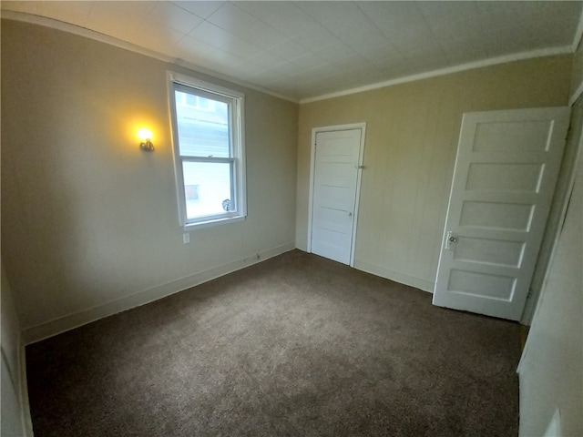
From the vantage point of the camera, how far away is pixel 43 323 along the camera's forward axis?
1.97m

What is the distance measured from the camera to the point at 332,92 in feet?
11.0

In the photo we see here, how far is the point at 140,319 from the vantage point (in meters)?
2.28

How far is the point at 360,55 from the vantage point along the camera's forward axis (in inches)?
87.4

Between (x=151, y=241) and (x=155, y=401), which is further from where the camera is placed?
(x=151, y=241)

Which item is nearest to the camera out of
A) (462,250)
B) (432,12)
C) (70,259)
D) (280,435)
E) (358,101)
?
(280,435)

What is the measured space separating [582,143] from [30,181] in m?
3.92

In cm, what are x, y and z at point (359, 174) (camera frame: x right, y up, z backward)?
(98, 64, -331)

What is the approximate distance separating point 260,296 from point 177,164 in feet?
5.92

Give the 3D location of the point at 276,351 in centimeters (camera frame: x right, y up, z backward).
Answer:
(-13, -112, -191)

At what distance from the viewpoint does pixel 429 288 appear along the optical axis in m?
2.90

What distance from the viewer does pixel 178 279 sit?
2.79 metres

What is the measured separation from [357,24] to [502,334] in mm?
3018

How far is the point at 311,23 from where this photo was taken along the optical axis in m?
1.74

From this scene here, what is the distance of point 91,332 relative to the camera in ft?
6.79

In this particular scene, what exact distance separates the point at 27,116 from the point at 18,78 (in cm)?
26

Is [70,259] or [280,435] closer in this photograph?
[280,435]

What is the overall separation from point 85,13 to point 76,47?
0.33 metres

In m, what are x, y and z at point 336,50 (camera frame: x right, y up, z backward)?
(0.42, 1.58, -2.14)

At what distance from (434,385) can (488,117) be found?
2.34 m

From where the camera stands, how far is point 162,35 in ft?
6.52

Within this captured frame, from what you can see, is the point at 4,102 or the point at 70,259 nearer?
the point at 4,102

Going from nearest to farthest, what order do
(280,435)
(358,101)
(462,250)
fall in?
1. (280,435)
2. (462,250)
3. (358,101)
